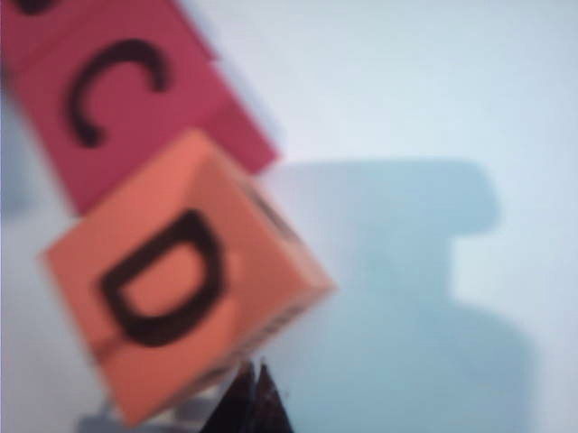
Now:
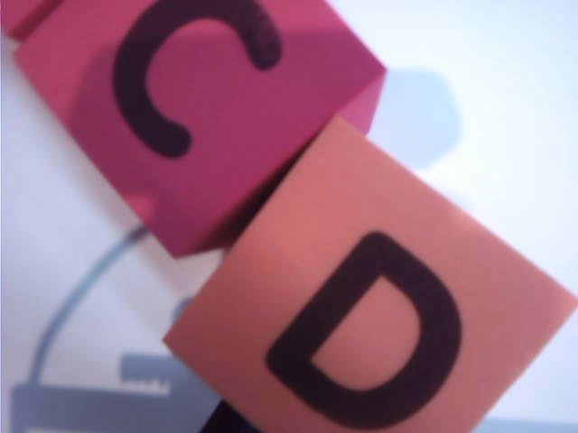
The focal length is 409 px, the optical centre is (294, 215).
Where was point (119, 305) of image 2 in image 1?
hidden
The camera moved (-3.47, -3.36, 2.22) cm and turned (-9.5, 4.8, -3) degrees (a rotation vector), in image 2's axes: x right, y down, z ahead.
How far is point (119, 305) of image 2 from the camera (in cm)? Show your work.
Match in image 1: hidden, so can't triangulate
Depth by eye ≈ 12.8 cm
